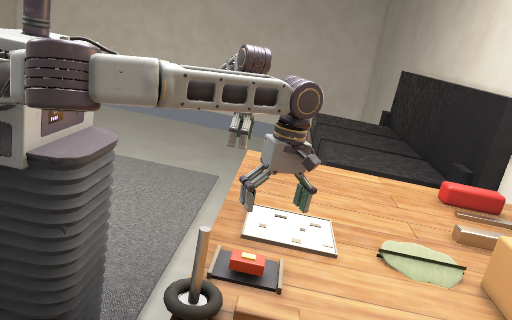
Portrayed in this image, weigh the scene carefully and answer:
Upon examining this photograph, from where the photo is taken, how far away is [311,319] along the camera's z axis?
2.763 feet

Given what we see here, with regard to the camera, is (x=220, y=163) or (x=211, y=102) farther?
(x=220, y=163)

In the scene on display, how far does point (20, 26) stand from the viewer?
7.006 meters

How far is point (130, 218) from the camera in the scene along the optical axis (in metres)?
2.849

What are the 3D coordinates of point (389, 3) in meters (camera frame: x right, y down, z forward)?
(2.087, -2.447, 6.359)

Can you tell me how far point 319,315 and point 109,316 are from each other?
54.77 inches

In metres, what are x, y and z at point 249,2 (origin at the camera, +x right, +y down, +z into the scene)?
(-0.105, -2.536, 6.549)

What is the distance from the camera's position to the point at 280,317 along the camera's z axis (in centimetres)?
78.6

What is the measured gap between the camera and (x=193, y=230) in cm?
289.2

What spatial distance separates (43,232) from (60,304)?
9.02 inches

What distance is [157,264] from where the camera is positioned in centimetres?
238.0

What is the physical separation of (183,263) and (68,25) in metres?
5.992

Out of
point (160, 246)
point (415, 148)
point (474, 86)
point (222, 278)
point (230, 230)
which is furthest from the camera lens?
point (415, 148)

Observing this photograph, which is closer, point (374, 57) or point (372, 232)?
point (372, 232)

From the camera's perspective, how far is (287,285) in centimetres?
94.4

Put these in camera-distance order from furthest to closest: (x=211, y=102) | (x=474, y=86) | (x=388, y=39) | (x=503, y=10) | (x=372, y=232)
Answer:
(x=388, y=39) > (x=474, y=86) > (x=503, y=10) > (x=372, y=232) > (x=211, y=102)

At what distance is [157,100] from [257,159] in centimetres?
126.3

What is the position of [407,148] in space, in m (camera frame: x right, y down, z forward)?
(1.330, -0.101, 3.569)

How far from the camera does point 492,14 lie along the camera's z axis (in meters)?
2.891

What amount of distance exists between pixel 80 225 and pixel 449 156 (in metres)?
2.527

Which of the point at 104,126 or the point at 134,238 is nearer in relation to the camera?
the point at 134,238

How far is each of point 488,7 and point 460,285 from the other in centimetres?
264.0

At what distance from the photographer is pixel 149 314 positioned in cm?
199.6
